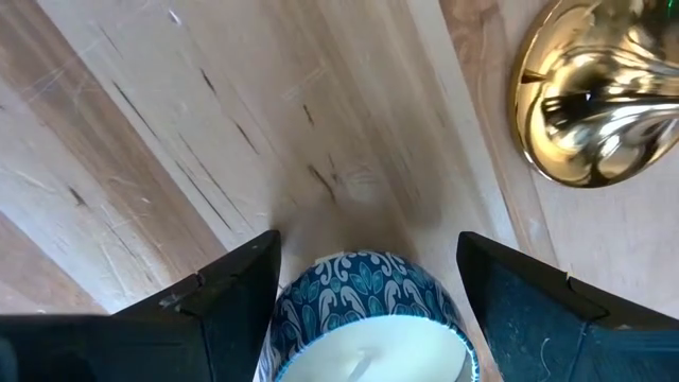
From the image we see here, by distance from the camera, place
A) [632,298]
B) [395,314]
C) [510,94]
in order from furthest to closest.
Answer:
[632,298], [510,94], [395,314]

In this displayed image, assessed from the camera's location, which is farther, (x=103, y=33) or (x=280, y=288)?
(x=280, y=288)

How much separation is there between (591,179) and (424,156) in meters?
0.056

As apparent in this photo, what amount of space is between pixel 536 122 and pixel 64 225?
0.140m

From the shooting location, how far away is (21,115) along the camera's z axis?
0.281ft

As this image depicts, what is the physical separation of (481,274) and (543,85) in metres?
0.056

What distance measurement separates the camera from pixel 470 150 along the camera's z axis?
10.7cm

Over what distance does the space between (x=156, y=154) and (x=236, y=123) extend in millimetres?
23

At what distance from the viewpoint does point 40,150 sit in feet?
0.292

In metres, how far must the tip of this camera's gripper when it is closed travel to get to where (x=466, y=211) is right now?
0.035

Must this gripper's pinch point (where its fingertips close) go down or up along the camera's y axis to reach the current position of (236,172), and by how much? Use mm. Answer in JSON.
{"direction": "up", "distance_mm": 25}

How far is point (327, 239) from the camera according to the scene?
0.363ft

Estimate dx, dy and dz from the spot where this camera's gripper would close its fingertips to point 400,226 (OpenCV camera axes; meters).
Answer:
(0.009, -0.008, 0.003)

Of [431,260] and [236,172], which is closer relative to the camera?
[236,172]

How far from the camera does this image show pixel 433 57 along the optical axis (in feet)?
0.313

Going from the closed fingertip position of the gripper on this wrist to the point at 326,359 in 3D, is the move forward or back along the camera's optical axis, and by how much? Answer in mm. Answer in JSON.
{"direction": "back", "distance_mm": 17}

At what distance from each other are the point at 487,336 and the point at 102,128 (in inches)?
4.55

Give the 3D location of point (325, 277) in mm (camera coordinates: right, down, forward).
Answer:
(-4, 22, 91)

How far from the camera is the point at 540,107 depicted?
0.099 m

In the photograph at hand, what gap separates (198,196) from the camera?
99mm

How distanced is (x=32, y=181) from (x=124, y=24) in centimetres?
4.9

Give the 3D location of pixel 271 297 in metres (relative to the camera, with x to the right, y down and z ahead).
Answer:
(-0.019, 0.028, 0.093)

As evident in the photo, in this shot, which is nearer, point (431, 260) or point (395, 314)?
point (395, 314)

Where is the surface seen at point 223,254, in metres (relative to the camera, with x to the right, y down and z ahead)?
(-0.037, 0.019, 0.107)

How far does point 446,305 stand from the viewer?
9.2 cm

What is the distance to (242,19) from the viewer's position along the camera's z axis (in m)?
0.085

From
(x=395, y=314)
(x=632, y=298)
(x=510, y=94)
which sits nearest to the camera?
(x=395, y=314)
